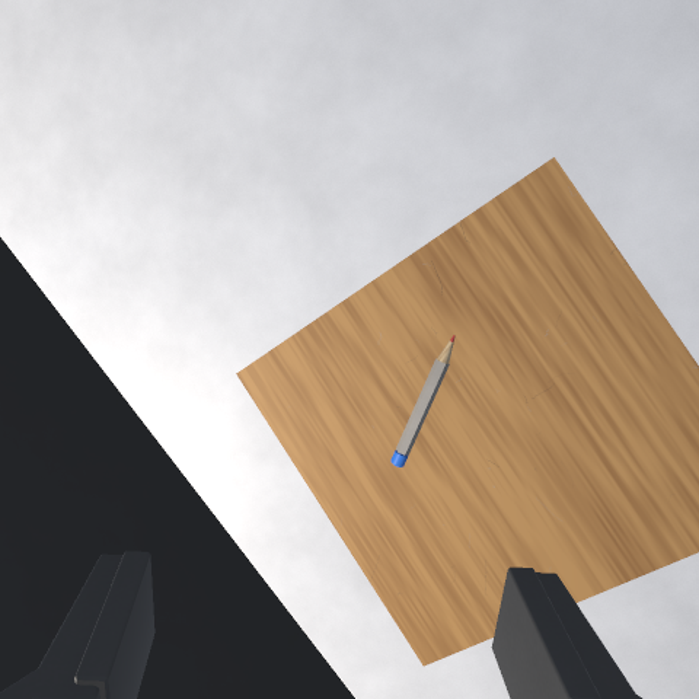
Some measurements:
**Question:** The pencil sits on which side of the fingers, left or right?
**Answer:** Right.

**Question:** The spot at x=337, y=423 sits on which side of the fingers, left or right?
**Answer:** Right.

**Question:** The spot at x=277, y=513 sits on which side of the fingers, left or right?
**Answer:** Left.

**Question:** The spot at x=227, y=245 sits on which side of the fingers, left or right?
**Answer:** Left.

**Question:** How far in front of the end effector tip, along its axis, is the pencil?
**Answer:** About 0.274m.

**Question:** Approach-axis distance from fingertips to the spot at x=277, y=513, please.
**Answer:** About 0.293m.

